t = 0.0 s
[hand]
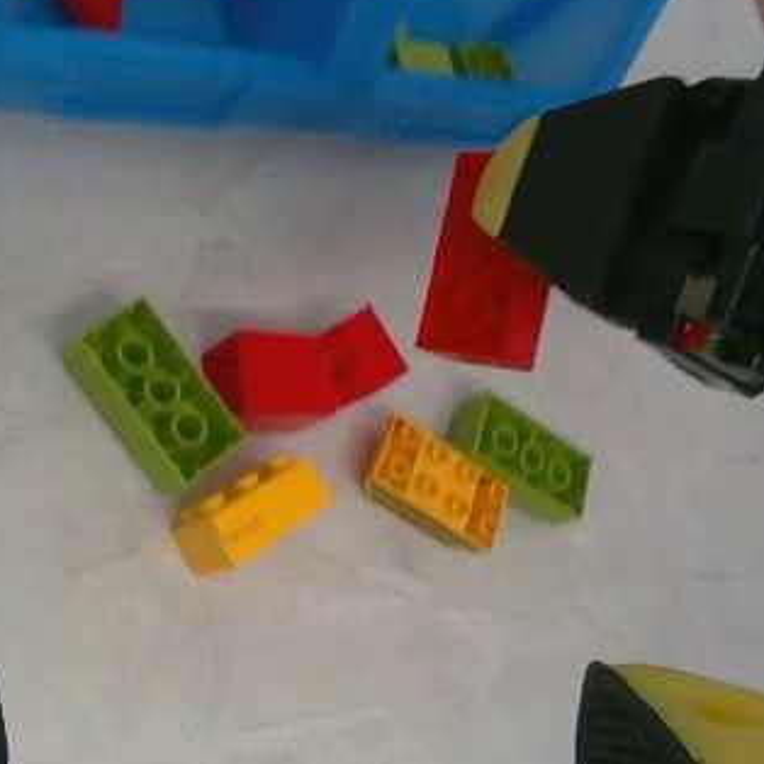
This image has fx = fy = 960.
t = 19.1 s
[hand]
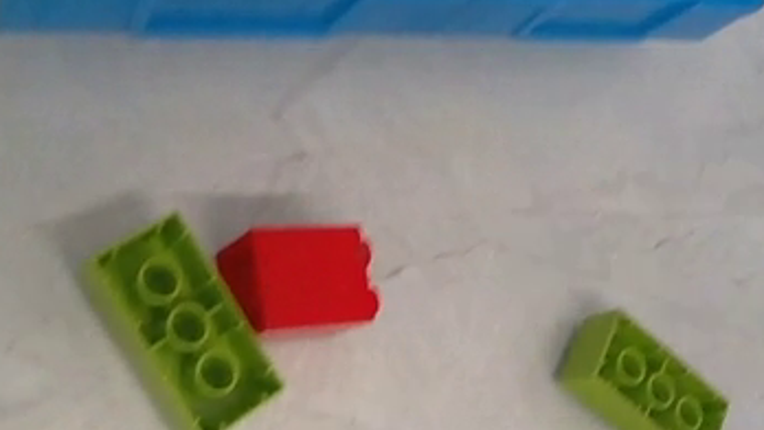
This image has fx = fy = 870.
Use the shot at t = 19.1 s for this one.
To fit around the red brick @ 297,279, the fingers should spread 0.045 m.
